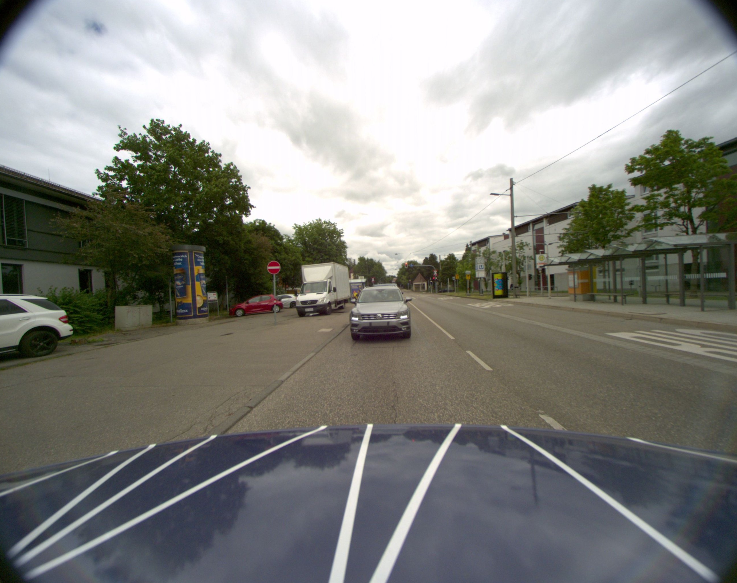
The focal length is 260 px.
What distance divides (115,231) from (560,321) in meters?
18.8

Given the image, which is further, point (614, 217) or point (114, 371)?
point (614, 217)

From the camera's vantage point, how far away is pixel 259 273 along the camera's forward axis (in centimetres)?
2380

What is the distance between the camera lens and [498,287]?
76.4ft

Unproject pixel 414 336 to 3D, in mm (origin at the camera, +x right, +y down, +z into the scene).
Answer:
(1547, 1529, 8759)

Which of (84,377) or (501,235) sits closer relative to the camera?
(84,377)

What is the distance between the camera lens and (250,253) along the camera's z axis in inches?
914

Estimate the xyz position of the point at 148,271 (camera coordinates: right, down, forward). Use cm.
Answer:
(-1132, -103, 1347)

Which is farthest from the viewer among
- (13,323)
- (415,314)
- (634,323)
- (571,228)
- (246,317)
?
(571,228)

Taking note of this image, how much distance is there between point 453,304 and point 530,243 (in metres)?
24.8

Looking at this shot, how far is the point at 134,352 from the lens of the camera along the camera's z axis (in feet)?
26.9

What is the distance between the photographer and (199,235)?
1946 cm

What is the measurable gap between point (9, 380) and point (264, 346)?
532 centimetres

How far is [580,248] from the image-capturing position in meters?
28.7

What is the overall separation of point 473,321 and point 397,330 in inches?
233

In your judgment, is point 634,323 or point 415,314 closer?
point 634,323

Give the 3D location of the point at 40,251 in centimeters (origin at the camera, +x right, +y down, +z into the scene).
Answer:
(-1716, -208, 1377)

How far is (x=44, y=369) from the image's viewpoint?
22.0 ft

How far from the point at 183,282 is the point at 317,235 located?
138 ft

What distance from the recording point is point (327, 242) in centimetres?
5473

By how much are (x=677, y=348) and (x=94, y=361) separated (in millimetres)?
15025

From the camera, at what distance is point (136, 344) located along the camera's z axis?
9.81 metres

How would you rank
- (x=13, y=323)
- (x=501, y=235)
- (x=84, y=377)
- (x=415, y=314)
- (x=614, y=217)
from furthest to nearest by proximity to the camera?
(x=501, y=235)
(x=614, y=217)
(x=415, y=314)
(x=13, y=323)
(x=84, y=377)
